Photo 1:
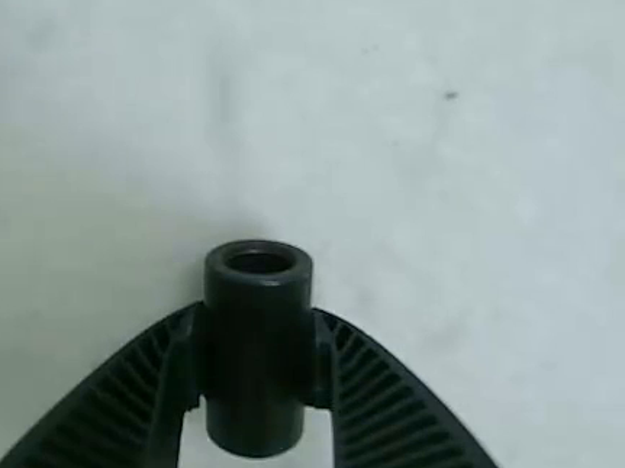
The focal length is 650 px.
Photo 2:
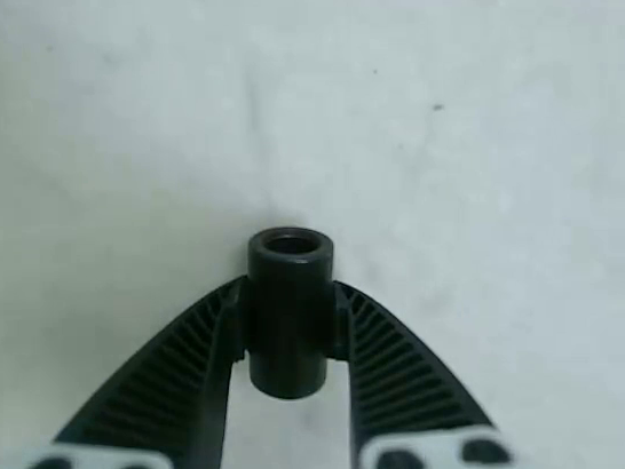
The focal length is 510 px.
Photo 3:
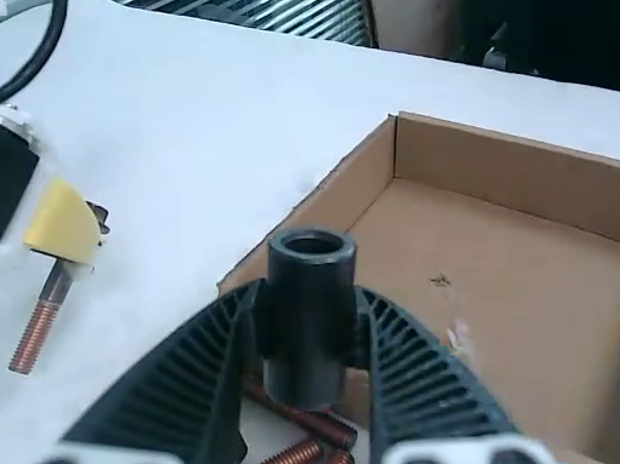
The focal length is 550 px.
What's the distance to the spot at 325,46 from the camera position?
439 millimetres
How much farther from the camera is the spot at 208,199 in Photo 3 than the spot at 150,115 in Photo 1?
171 millimetres
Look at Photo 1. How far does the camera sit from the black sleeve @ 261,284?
119 millimetres
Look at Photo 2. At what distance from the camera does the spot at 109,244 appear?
142 millimetres
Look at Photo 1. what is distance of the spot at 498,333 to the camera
166 millimetres
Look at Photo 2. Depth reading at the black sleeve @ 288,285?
120 millimetres
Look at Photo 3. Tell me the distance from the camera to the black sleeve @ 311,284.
112 millimetres
